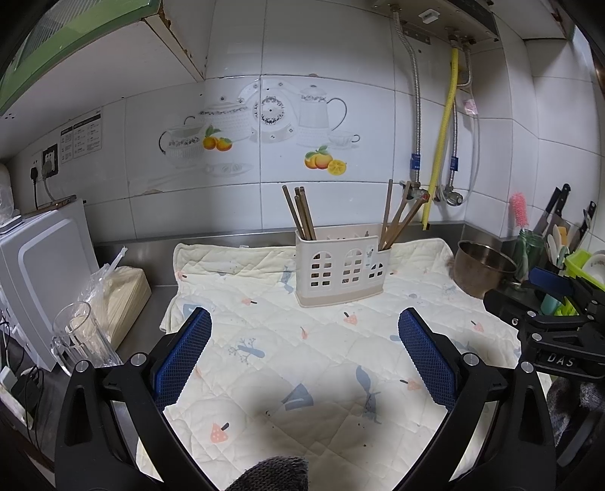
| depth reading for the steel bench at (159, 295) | 0.47 m |
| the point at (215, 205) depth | 0.50 m |
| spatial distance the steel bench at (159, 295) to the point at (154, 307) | 0.05 m |
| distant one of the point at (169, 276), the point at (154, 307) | the point at (169, 276) |
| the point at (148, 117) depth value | 0.38 m |
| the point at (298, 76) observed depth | 0.42 m |
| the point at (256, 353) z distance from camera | 0.33 m |
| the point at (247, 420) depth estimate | 0.22 m |
